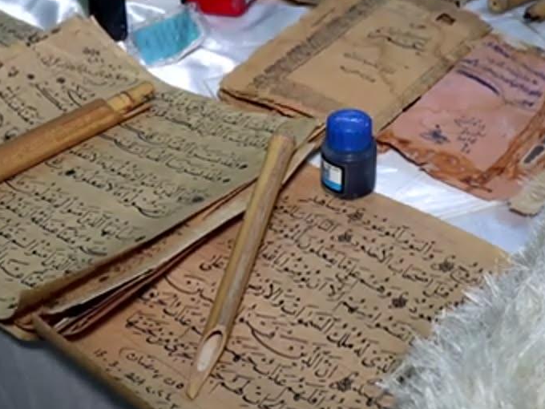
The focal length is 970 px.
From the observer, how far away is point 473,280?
52 cm

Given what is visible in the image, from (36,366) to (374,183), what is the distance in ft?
0.76

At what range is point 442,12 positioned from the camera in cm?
79

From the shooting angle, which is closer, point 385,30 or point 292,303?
point 292,303

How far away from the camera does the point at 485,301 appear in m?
0.43

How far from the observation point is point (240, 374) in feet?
1.54

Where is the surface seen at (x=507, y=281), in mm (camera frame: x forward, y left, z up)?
(443, -108, -35)

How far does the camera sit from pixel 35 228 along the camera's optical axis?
0.57 m

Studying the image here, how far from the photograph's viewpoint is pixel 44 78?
697mm

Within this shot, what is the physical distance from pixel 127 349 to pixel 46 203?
0.47ft

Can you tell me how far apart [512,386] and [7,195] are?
1.17 feet

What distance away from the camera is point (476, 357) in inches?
15.2

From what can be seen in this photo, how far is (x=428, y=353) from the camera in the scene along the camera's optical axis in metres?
0.40

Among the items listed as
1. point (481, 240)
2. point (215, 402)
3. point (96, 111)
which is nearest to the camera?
point (215, 402)

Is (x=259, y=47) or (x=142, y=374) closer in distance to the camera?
(x=142, y=374)

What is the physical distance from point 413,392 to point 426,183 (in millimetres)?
248

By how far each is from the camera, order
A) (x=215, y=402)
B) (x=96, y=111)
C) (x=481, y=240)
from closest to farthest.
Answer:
(x=215, y=402) → (x=481, y=240) → (x=96, y=111)

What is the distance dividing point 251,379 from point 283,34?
0.37 metres

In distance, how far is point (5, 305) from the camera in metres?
0.51

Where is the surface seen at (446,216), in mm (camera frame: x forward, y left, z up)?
(592, -106, -8)

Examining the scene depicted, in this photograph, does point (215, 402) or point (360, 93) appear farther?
point (360, 93)

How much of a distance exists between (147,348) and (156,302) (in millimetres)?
38

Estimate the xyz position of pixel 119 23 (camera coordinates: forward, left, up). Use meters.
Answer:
(0.77, 0.12, 0.14)
